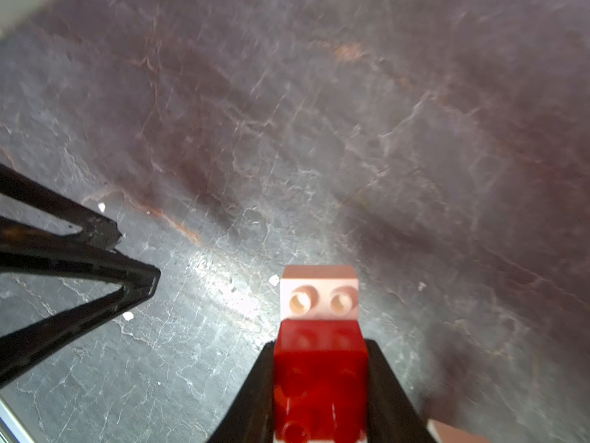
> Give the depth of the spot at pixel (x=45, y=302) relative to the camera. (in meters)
0.210 m
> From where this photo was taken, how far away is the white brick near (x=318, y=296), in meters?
0.099 m
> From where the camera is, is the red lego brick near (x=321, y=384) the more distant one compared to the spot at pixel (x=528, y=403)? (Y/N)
N
